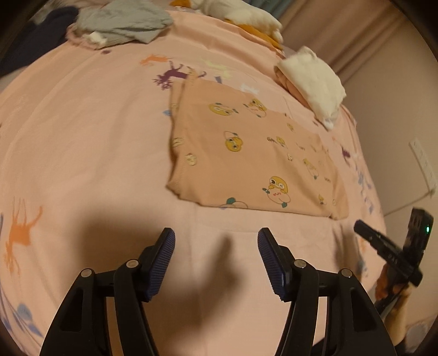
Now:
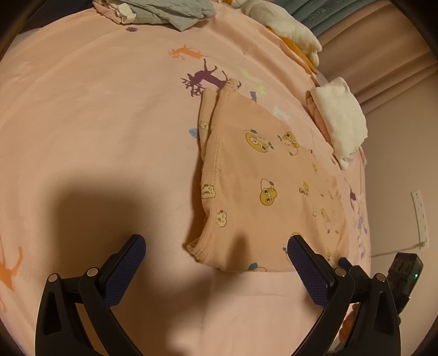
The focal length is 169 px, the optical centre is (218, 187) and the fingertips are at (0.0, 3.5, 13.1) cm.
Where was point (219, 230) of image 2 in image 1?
[190, 167]
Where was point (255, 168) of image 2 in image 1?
[218, 125]
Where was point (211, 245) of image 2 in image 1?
[183, 177]
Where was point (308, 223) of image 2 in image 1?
[286, 168]
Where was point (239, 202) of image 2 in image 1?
[207, 150]
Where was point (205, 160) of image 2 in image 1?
[175, 125]
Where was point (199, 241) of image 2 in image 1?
[173, 175]
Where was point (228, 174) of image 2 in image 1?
[193, 130]
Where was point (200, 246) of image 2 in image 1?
[174, 179]
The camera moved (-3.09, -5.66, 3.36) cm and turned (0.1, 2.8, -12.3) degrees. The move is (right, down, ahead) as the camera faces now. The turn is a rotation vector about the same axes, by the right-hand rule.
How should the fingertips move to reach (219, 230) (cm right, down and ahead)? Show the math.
In image 1: (190, 167)
Lens distortion: small
With the camera's turn undone = (190, 167) rotated by (-0.1, -2.8, 12.3) degrees = (186, 161)
Disparity in y = 161 - 230 = -69 px
Pixels from centre = 161 - 187 = -26 px
Depth = (focal length * move down - pixels from centre * move ahead) / disparity = (169 * (-5.66) - (-26) * 3.36) / (-69) = (-956.54 - (-87.36)) / (-69) = -869.18 / (-69) = 12.6 cm
Right of the camera = (x - centre x) * depth / focal length = (219 - 218) * 12.6 / 169 = 0.1 cm
Down from the camera = (y - centre y) * depth / focal length = (230 - 187) * 12.6 / 169 = 3.2 cm
From the fingertips = (right, down, depth) - fingertips = (0.1, 3.2, 12.6) - (0.0, 3.5, 13.1) = (0.1, -0.3, -0.5) cm
Between the fingers? yes
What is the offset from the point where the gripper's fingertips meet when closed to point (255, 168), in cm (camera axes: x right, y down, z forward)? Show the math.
In image 1: (218, 125)
Lens distortion: small
With the camera's turn undone = (218, 125) rotated by (-0.1, -2.8, 12.3) degrees = (223, 126)
Disparity in y = 126 - 168 = -42 px
Pixels from centre = 126 - 187 = -61 px
Depth = (focal length * move down - pixels from centre * move ahead) / disparity = (169 * (-5.66) - (-61) * 3.36) / (-42) = (-956.54 - (-204.96)) / (-42) = -751.58 / (-42) = 17.9 cm
Right of the camera = (x - centre x) * depth / focal length = (255 - 218) * 17.9 / 169 = 3.9 cm
Down from the camera = (y - centre y) * depth / focal length = (168 - 187) * 17.9 / 169 = -2.0 cm
From the fingertips = (right, down, depth) - fingertips = (3.9, -2.0, 17.9) - (0.0, 3.5, 13.1) = (3.9, -5.5, 4.8) cm
Between the fingers? no
